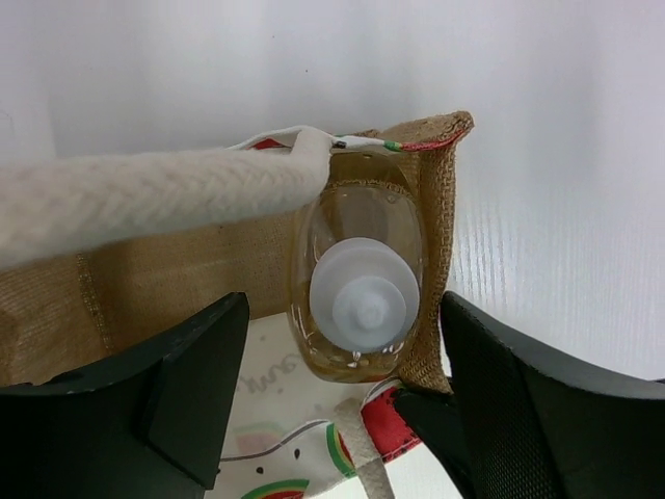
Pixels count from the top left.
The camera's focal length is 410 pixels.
Query: How far ahead of your fingertips is the canvas bag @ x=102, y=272, counting only the way the gripper faces?
[a] 3.7 centimetres
[b] 7.8 centimetres
Result: [b]
Query: Is the canvas bag to your left, gripper-wise?
[a] No
[b] Yes
Result: [b]
